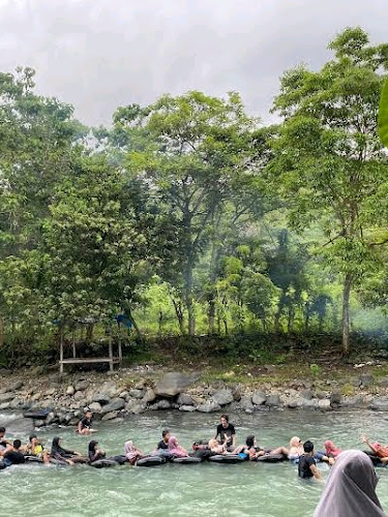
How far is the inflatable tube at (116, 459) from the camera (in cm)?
920.3
